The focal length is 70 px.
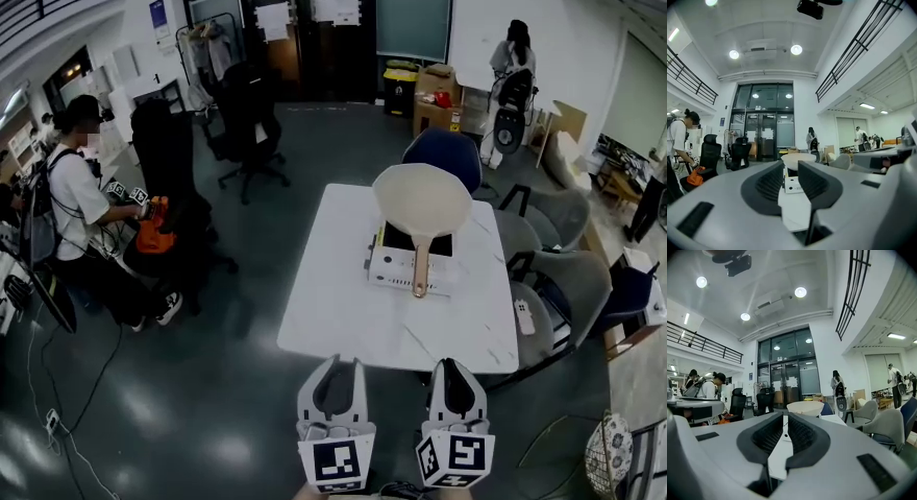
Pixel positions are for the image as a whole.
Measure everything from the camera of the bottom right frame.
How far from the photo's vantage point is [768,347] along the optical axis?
4423 mm

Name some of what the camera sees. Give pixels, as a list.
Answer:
- distant pan (805, 407)

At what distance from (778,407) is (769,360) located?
2714 millimetres

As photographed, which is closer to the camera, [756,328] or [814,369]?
[814,369]

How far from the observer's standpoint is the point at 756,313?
3.017m

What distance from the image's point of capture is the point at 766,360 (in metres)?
4.297

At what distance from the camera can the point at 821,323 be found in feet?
10.967

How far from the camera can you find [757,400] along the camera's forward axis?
1.603m

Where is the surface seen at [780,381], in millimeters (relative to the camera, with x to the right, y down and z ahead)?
(-569, 318, 3775)

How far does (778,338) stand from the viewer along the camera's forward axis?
4.339 meters

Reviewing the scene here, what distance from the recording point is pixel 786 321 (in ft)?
11.744

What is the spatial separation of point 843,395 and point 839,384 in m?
0.362

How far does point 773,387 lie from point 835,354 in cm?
345.6

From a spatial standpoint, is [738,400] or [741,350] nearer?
[738,400]

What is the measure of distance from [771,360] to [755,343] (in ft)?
5.767

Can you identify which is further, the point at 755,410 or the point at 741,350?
the point at 741,350

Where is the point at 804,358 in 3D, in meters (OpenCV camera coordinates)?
(0.592, -0.830, 3.576)

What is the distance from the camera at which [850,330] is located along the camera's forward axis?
188.8cm
